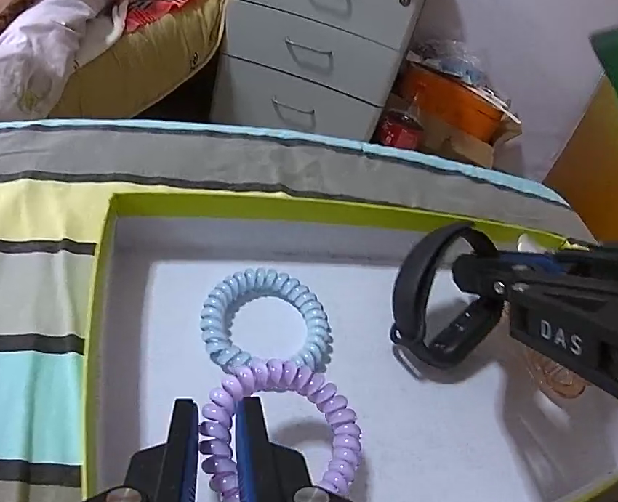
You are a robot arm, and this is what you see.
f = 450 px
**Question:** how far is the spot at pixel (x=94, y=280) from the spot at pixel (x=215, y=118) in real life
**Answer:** about 98.4 cm

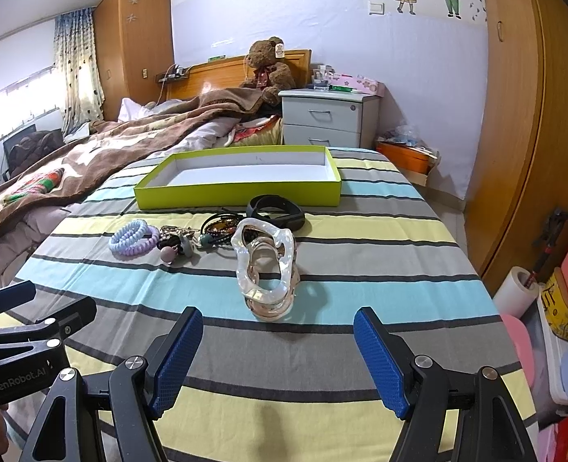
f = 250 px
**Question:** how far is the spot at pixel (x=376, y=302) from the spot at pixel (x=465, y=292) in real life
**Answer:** about 9.4 cm

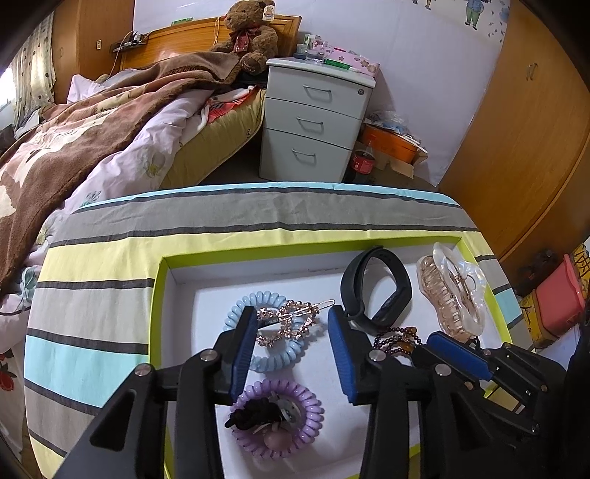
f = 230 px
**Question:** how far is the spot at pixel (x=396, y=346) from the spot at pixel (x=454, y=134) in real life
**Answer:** about 139.3 cm

